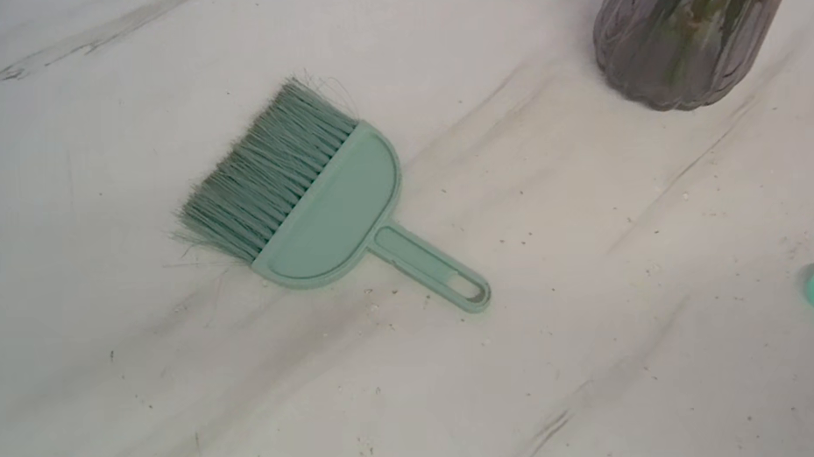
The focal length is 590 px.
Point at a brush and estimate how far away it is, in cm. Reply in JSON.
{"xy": [290, 206], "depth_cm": 37.8}
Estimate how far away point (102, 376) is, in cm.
34.5
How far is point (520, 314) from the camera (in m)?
0.350
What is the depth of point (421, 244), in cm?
36.8
